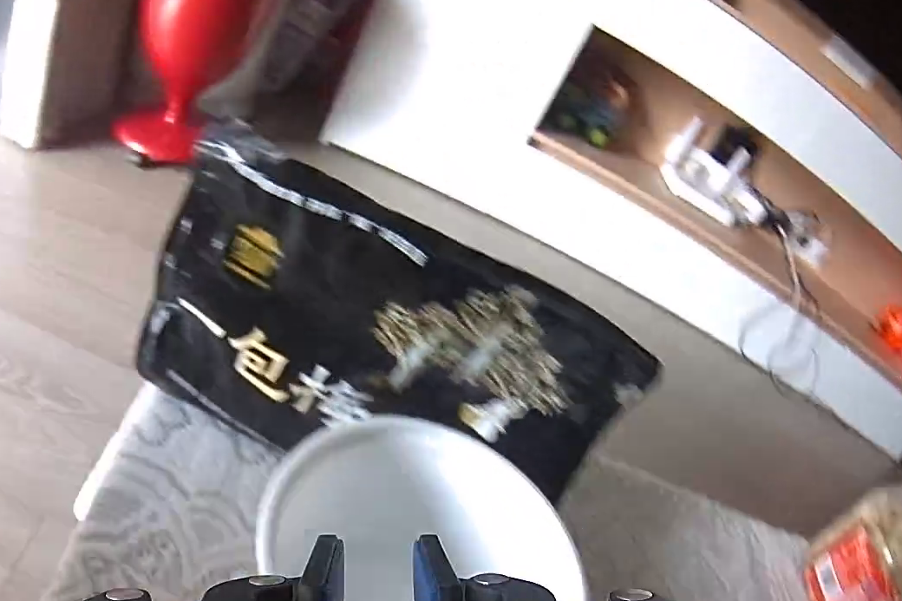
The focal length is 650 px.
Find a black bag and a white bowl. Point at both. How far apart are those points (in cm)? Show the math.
Black bag: at (303, 308), depth ~ 29.9 cm
White bowl: at (381, 480), depth ~ 29.0 cm
Difference in the image plane ~ 8.7 cm
Depth difference = 29.9 - 29.0 = 0.9 cm
Straight-line distance = sqrt(difference in the image plane**2 + depth difference**2) = sqrt(8.7**2 + 0.9**2) = 8.7 cm
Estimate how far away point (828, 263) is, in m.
1.737
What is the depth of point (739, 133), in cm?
157.1
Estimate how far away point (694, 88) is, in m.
1.508
